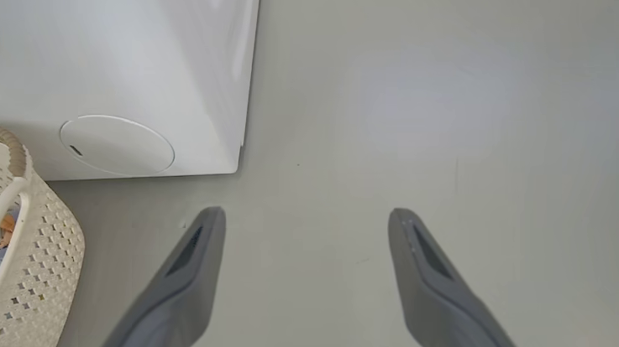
larger camera distance the basket near x=34, y=246 or the machine near x=49, y=4: The basket
larger camera distance the spot at x=267, y=51 or the spot at x=511, y=297: The spot at x=267, y=51
larger camera distance the round cover near x=118, y=145 or the spot at x=461, y=137: The spot at x=461, y=137
the round cover near x=118, y=145 / the spot at x=86, y=260 distance: 12.8 centimetres
the spot at x=603, y=148 depth estimate: 43.4 centimetres
depth at the spot at x=15, y=180: 30.0 centimetres
sensor-to-spot at x=86, y=260 distance: 41.4 centimetres
